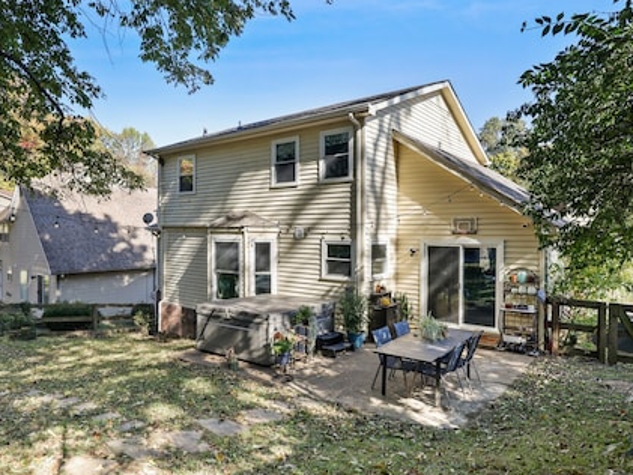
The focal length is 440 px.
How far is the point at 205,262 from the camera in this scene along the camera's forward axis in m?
14.9

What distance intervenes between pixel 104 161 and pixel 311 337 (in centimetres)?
685

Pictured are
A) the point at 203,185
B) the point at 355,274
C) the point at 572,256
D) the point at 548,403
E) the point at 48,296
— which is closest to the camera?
the point at 572,256

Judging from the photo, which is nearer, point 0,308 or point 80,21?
point 80,21

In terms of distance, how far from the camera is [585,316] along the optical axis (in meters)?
10.8

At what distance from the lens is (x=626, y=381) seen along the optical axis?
7.63 meters

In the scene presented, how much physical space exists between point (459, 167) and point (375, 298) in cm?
392

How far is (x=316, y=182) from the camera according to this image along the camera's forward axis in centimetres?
1205

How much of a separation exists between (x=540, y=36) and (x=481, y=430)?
487cm

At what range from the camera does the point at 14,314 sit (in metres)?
13.1

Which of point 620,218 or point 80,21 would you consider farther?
point 80,21

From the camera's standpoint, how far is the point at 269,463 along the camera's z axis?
15.6ft

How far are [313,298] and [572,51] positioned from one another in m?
8.93

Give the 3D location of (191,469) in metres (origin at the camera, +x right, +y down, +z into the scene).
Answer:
(-1.28, 2.38, 4.52)

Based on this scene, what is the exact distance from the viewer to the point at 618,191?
3.58 meters

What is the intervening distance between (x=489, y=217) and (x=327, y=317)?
15.6 ft

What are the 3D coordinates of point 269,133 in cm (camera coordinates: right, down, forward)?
(-136, -308, 1285)

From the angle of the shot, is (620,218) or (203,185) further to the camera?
(203,185)

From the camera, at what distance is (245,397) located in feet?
23.6

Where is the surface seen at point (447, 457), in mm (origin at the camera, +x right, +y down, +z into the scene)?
(1501, 2519, 4955)

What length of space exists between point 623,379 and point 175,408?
25.3ft

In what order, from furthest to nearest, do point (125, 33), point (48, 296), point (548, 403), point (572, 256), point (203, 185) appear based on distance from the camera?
point (48, 296), point (203, 185), point (125, 33), point (548, 403), point (572, 256)

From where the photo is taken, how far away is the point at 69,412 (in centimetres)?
606
